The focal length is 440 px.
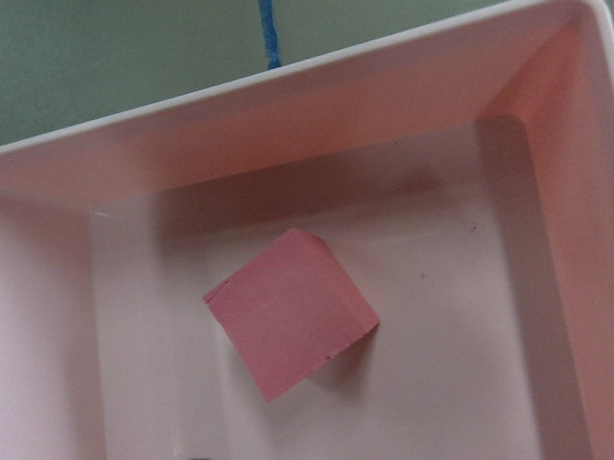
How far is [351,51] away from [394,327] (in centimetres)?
15.8

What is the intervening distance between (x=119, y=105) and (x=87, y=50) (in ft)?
0.192

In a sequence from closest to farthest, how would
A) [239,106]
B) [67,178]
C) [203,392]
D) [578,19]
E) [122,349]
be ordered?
[578,19] → [239,106] → [67,178] → [203,392] → [122,349]

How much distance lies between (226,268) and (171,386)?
0.291 ft

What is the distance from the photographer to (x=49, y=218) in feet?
0.988

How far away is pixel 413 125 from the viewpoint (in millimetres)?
254

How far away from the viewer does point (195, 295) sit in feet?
0.983

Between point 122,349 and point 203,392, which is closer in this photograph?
point 203,392

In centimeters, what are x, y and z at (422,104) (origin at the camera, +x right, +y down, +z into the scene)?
(5.9, -6.4, 22.8)

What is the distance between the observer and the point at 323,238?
278mm

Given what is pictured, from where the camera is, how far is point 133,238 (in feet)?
1.043

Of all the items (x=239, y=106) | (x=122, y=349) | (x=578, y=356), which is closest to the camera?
(x=239, y=106)

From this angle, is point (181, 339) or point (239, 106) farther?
point (181, 339)

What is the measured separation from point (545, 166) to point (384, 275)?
0.344ft

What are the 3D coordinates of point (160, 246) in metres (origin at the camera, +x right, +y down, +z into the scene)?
(-0.103, 0.013, 0.311)

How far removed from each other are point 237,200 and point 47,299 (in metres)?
0.139

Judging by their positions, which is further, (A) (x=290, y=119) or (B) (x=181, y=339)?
(B) (x=181, y=339)

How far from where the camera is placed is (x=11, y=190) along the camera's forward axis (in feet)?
0.897

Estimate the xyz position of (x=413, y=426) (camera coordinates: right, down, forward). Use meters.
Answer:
(0.060, 0.113, 0.253)

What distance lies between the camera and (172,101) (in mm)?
199

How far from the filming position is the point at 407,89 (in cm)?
20.9

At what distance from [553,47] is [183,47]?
0.801ft

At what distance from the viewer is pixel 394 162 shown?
269mm
